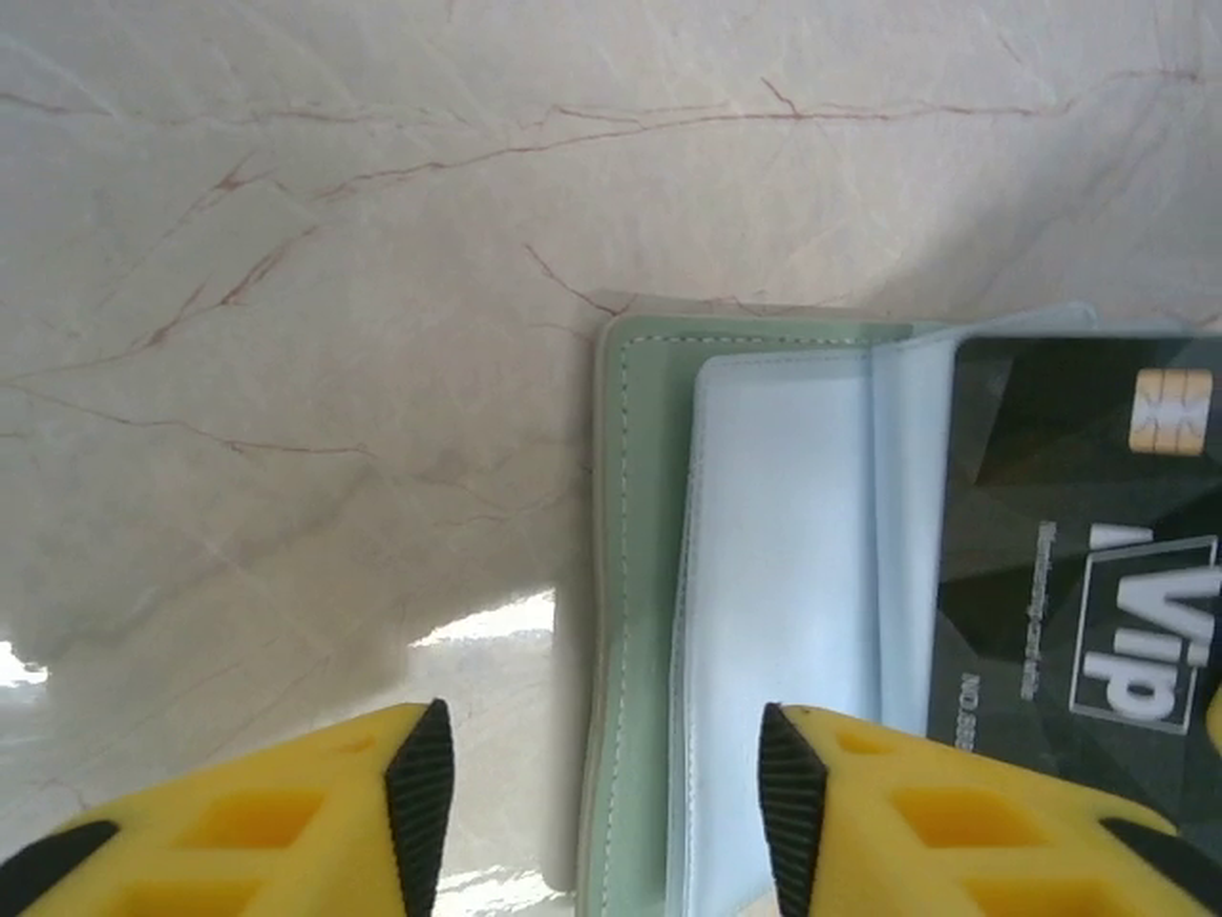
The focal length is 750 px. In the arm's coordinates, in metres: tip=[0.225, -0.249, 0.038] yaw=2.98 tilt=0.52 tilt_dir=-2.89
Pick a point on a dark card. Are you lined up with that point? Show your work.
Dark card: at (1070, 553)
Where the gripper would land: (534, 662)
Error right in the image ≈ 0.074 m
Error up in the image ≈ 0.015 m
Image right, in the arm's axes = (cos(yaw), sin(yaw)) = (cos(2.98), sin(2.98)) = (-0.987, 0.161)
Image up, in the arm's axes = (-sin(yaw), cos(yaw)) = (-0.161, -0.987)
Move = error right × image right + error up × image up = 0.074 × (-0.987, 0.161) + 0.015 × (-0.161, -0.987) = (-0.075, -0.003) m
Goal = tip + move = (0.225, -0.249) + (-0.075, -0.003) = (0.150, -0.252) m
Length of the move = √((-0.075)² + (-0.003)²) = 0.075 m
Lined up (within 0.02 m)? 0.075 ≥ 0.02, so no
